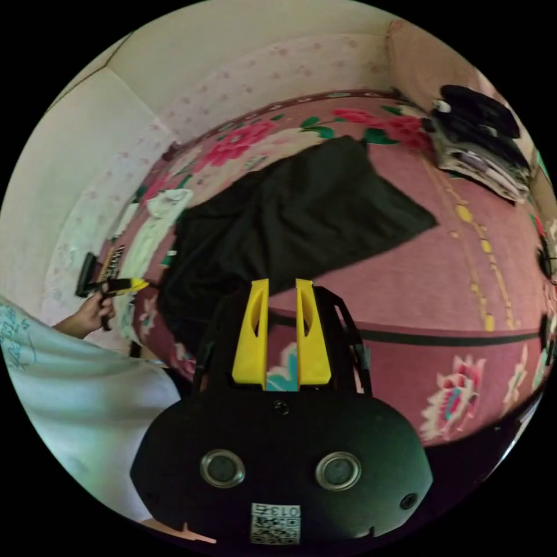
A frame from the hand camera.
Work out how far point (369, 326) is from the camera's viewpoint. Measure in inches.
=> approximately 10.5 inches
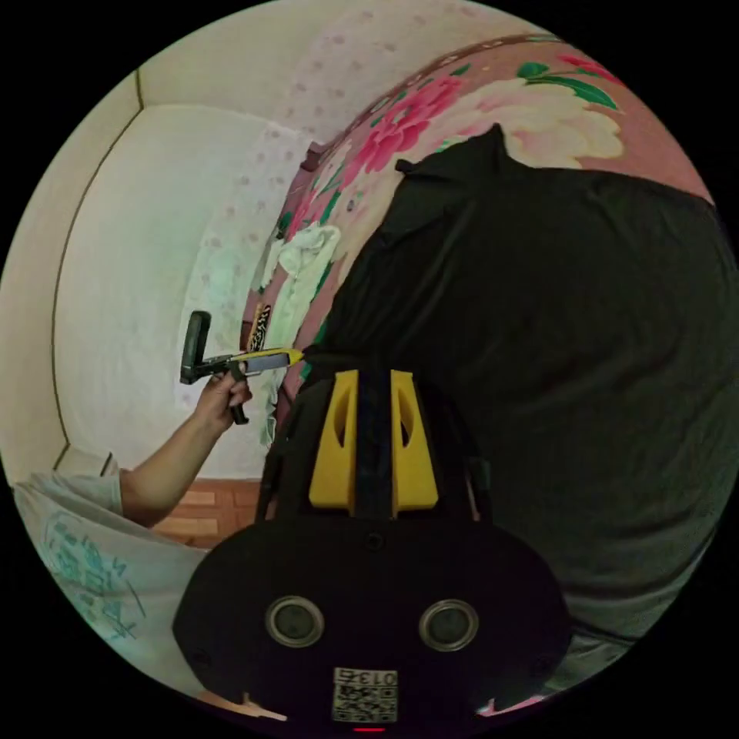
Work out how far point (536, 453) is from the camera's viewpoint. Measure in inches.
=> approximately 5.5 inches
